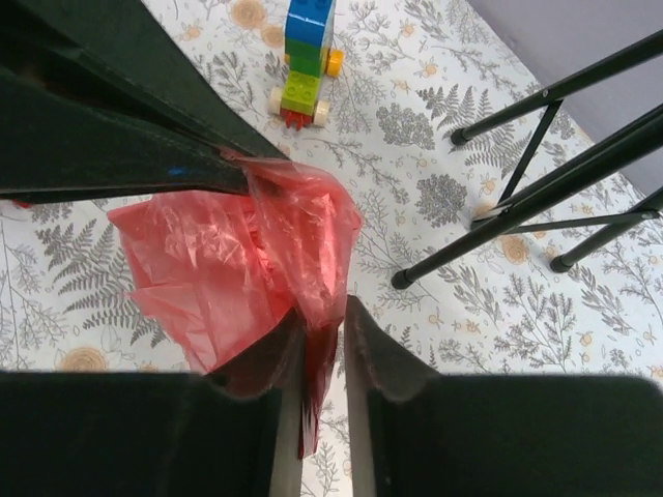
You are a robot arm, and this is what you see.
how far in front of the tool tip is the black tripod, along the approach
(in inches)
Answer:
3.5 inches
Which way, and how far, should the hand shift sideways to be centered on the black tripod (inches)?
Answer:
right by 6.0 inches
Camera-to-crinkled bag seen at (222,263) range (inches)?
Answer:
5.5 inches
